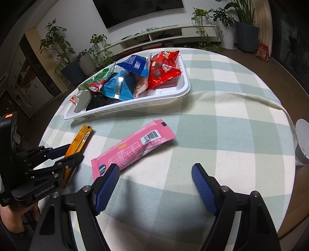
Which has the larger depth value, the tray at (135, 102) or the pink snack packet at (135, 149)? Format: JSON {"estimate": "tray"}
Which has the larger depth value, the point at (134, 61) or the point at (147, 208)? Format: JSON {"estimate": "point at (134, 61)"}
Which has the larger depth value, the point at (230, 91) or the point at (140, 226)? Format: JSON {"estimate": "point at (230, 91)"}
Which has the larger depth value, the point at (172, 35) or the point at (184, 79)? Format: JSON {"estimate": "point at (172, 35)"}
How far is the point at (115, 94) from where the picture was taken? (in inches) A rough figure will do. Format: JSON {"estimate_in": 8}
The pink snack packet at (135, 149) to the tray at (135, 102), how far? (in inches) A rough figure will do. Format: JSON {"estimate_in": 3}
